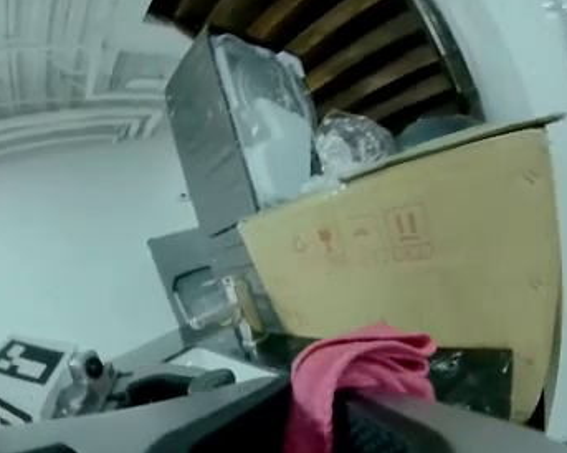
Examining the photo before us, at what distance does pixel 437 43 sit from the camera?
1.33 m

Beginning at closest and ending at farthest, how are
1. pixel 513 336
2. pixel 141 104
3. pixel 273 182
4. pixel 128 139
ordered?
pixel 513 336, pixel 273 182, pixel 141 104, pixel 128 139

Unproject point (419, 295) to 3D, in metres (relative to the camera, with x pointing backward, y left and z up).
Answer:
(-0.292, -0.179, -0.089)

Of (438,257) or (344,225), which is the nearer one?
(438,257)

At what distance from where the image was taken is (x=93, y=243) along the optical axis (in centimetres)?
198.8

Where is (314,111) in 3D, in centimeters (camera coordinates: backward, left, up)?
(-122.7, -15.1, 58.9)

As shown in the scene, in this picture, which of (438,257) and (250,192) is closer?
(438,257)

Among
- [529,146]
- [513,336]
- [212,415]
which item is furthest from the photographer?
[513,336]

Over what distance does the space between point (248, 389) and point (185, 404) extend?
30mm

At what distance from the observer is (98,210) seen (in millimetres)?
2086

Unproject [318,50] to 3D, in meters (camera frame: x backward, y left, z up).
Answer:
(-1.592, -0.217, 1.248)

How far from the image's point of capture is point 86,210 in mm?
2011

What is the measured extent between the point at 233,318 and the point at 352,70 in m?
1.86

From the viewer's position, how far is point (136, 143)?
2.46 metres

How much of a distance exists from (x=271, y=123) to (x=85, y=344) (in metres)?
2.27

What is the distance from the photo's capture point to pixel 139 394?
17.1cm

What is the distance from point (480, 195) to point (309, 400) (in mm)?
252

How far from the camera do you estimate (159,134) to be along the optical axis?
2.64m

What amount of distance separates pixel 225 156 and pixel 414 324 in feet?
2.90

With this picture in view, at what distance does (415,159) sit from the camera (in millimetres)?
243

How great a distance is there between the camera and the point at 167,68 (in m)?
1.96

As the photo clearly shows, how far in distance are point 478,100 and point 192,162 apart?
6.982 feet

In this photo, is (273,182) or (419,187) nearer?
(419,187)
